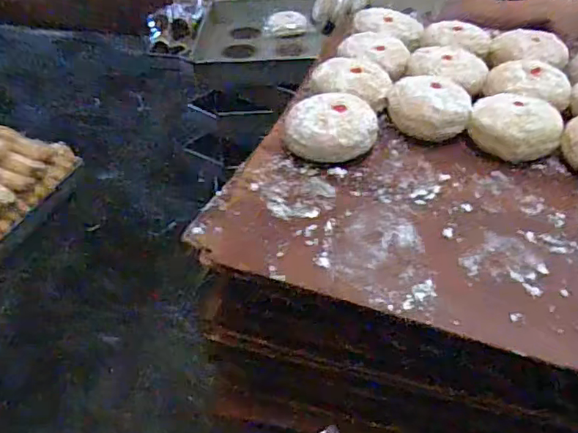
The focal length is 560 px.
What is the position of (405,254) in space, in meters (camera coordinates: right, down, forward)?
(0.094, 0.031, 0.443)

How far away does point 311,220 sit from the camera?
47.6 centimetres

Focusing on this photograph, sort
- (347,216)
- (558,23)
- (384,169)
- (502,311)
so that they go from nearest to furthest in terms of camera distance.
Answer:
(502,311), (347,216), (384,169), (558,23)

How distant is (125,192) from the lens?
152.0cm

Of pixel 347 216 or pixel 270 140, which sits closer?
pixel 347 216

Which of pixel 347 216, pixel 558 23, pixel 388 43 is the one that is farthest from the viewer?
pixel 558 23

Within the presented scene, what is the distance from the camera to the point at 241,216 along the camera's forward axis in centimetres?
47.7

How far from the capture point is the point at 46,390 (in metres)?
1.223

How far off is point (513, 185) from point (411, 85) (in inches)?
5.83

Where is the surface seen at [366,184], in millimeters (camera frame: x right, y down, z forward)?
(72, -30, 512)

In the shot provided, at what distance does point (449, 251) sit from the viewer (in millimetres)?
447

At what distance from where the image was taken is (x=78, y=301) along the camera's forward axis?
4.687ft

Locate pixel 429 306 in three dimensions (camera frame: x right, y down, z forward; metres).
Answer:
(0.103, 0.066, 0.404)

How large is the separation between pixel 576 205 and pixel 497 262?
116mm

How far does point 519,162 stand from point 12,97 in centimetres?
189.0

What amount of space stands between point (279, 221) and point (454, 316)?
16.4 centimetres

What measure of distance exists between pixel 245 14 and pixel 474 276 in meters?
1.203

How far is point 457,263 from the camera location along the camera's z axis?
0.438 m

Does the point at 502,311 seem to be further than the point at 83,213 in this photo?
No

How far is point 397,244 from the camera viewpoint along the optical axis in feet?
1.485

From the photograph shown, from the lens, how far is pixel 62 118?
1892 millimetres

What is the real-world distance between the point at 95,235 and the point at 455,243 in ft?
3.953

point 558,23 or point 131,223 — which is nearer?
point 558,23
